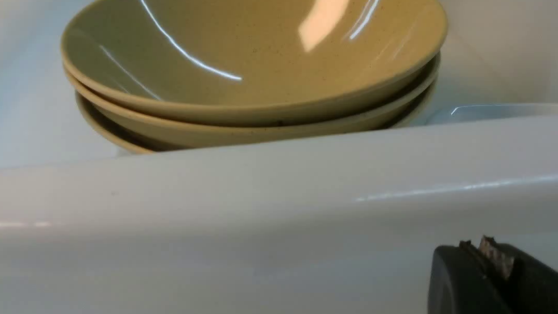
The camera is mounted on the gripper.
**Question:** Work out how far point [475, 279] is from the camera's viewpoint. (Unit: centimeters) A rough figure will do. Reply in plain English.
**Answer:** The depth of point [475, 279] is 10 centimeters.

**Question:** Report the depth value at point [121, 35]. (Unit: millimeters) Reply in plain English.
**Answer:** Relative to the camera, point [121, 35] sits at a depth of 311 millimeters.

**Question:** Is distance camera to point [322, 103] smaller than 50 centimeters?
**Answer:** yes

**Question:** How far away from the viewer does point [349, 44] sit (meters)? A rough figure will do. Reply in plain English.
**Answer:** Seen from the camera, point [349, 44] lies at a depth of 0.35 meters.

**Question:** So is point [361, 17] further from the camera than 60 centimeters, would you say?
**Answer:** no

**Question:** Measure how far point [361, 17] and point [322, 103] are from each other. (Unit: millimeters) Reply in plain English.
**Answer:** Measured in 3D, the distance from point [361, 17] to point [322, 103] is 173 millimeters.

